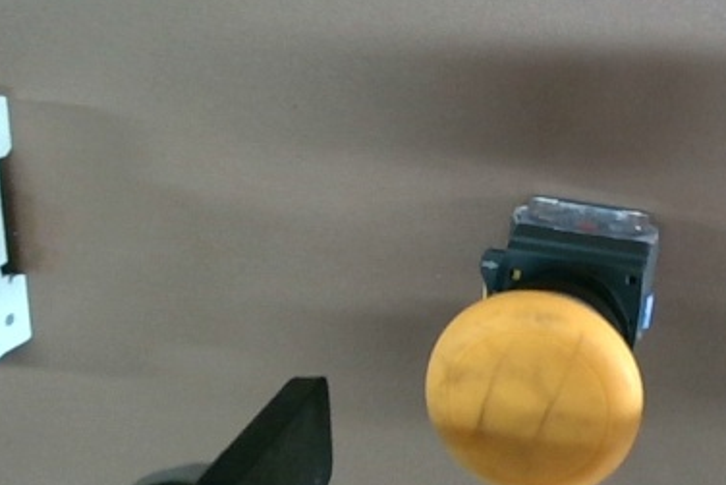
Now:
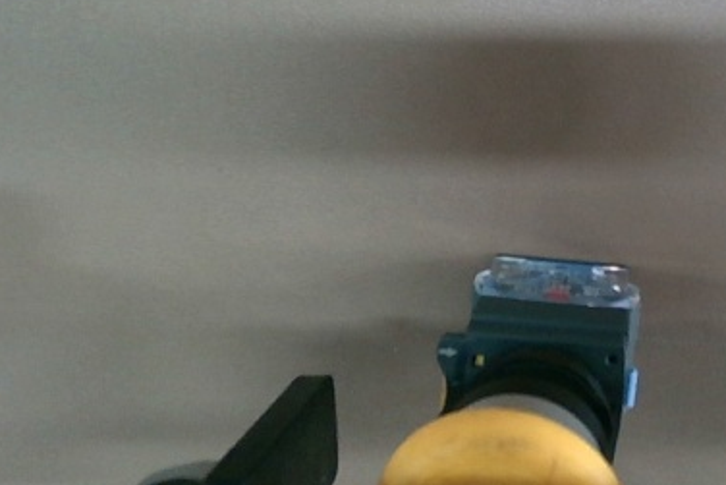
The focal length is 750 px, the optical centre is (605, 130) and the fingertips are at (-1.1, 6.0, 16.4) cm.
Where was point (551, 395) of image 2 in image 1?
[580, 295]
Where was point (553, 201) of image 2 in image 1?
[583, 167]
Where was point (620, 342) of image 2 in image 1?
[640, 268]
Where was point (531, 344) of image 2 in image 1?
[562, 262]
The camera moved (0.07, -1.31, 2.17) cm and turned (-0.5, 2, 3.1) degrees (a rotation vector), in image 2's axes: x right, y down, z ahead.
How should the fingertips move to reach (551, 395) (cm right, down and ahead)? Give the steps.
Match in image 1: (580, 295)
Lens distortion: small
Corrected for the turn = (580, 295) rotated by (0.5, -2, -3.1) degrees = (563, 290)
Parallax in y = 290 - 395 = -105 px
Pixels from centre = 290 - 130 = 160 px
Depth = (focal length · move down - pixels from centre · move ahead) / parallax = (750 · (-1.31) - 160 · 2.17) / (-105) = (-982.5 - 347.2) / (-105) = -1329.7 / (-105) = 12.7 cm
Right of the camera = (x - centre x) · depth / focal length = (551 - 605) · 12.7 / 750 = -0.9 cm
Down from the camera = (y - centre y) · depth / focal length = (395 - 130) · 12.7 / 750 = 4.5 cm
Offset = (right, down, depth) - fingertips = (-0.9, 4.5, 12.7) - (-1.1, 6.0, 16.4) = (0.2, -1.5, -3.7) cm
Between the fingers? no
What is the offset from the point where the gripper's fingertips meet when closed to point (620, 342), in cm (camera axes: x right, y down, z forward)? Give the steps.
Match in image 1: (640, 268)
Lens distortion: small
Corrected for the turn = (640, 268) rotated by (0.5, -2, -3.1) degrees = (621, 260)
Parallax in y = 260 - 342 = -82 px
Pixels from centre = 260 - 130 = 130 px
Depth = (focal length · move down - pixels from centre · move ahead) / parallax = (750 · (-1.31) - 130 · 2.17) / (-82) = (-982.5 - 282.1) / (-82) = -1264.6 / (-82) = 15.4 cm
Right of the camera = (x - centre x) · depth / focal length = (620 - 605) · 15.4 / 750 = 0.3 cm
Down from the camera = (y - centre y) · depth / focal length = (342 - 130) · 15.4 / 750 = 4.4 cm
Offset = (right, down, depth) - fingertips = (0.3, 4.4, 15.4) - (-1.1, 6.0, 16.4) = (1.4, -1.6, -1.0) cm
Between the fingers? maybe
